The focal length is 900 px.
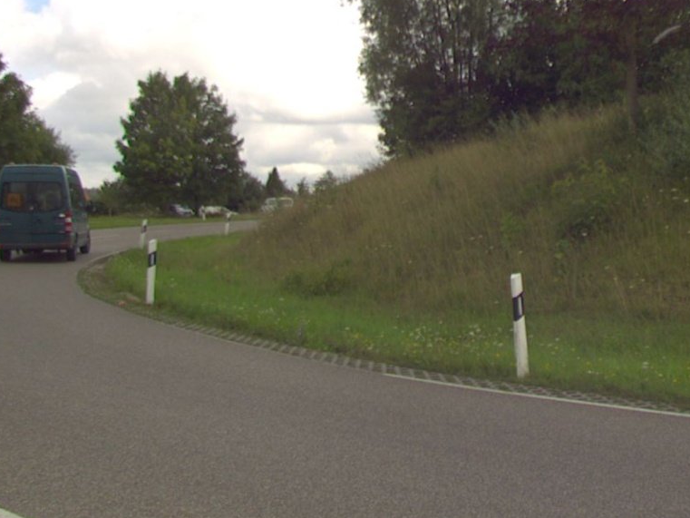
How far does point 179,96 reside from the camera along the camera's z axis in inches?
2732

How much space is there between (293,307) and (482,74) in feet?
54.3

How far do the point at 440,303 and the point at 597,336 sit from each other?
3.39m

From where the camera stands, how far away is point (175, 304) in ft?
50.2

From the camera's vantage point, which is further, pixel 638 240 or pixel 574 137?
pixel 574 137

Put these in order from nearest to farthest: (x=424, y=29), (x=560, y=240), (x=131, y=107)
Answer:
(x=560, y=240) < (x=424, y=29) < (x=131, y=107)

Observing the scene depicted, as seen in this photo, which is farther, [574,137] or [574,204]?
[574,137]

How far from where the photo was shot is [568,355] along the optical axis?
35.1ft

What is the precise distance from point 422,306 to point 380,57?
42.8ft

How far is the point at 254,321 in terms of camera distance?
13.3 meters

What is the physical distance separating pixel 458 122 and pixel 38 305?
559 inches

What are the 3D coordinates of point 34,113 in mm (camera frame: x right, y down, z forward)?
(-18333, -8492, 55456)

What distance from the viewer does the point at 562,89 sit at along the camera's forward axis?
2570 centimetres

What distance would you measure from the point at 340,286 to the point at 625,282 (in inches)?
223

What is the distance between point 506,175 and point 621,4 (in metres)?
3.83

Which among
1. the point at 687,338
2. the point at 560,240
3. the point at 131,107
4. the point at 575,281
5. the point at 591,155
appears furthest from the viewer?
the point at 131,107

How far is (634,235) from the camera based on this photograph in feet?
46.1

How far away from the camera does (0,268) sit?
24.3m

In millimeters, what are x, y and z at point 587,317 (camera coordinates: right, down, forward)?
(3449, 807, 12625)

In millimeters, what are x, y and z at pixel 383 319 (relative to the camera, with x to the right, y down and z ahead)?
(647, 930, 14475)

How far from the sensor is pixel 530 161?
59.5 ft

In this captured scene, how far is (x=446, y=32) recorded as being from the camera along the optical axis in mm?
25732

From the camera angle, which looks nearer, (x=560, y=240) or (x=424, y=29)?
(x=560, y=240)
